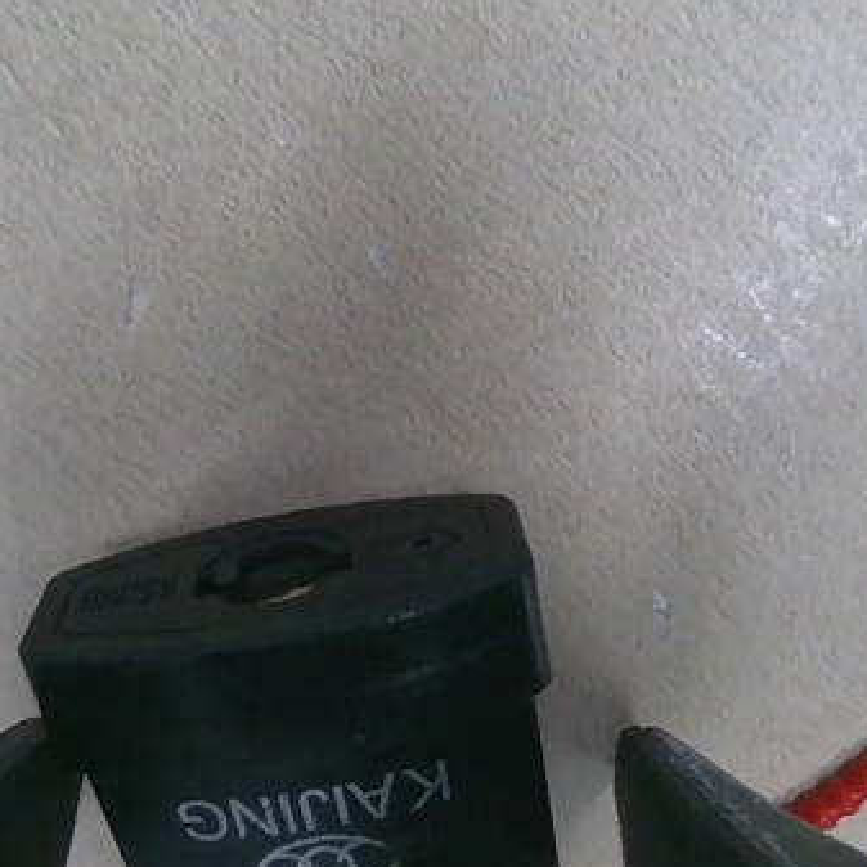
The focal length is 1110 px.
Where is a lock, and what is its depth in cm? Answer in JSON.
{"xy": [292, 670], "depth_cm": 11.4}
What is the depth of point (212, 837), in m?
0.127
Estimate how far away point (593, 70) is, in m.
0.117
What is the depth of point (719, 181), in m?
0.123
